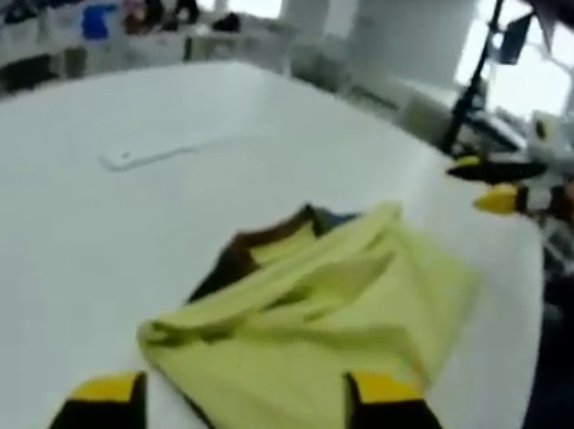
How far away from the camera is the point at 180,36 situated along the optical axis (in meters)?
2.036

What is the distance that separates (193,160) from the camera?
1.386 ft

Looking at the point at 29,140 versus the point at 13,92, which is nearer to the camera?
the point at 29,140

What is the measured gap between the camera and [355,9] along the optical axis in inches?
150.24

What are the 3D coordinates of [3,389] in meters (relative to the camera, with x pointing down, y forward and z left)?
(0.124, 0.121, 0.203)

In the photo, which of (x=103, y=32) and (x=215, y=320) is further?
(x=103, y=32)

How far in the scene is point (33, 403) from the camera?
126 mm

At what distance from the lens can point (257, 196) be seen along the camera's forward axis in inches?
15.11

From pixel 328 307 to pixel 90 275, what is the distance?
0.212 meters

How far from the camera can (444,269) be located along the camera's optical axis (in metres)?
0.344

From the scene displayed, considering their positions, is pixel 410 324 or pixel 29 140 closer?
pixel 410 324

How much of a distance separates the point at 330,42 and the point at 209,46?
65.39 inches

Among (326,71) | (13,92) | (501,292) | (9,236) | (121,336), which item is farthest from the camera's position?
(326,71)

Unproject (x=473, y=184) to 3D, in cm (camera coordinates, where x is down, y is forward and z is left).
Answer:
(-8.2, 64.4, -45.6)

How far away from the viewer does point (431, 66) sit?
4.085 metres

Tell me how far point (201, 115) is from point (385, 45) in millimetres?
5025

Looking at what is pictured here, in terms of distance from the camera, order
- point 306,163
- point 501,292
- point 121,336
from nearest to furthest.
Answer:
point 121,336 → point 501,292 → point 306,163

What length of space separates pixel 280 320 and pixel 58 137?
48.0 cm

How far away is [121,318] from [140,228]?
11.1cm

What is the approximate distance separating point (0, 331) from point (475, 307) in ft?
1.628

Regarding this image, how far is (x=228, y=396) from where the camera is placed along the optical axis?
165mm

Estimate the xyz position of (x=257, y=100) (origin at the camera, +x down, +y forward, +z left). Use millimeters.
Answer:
(-284, 719, 66)

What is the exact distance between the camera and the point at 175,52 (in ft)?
6.802
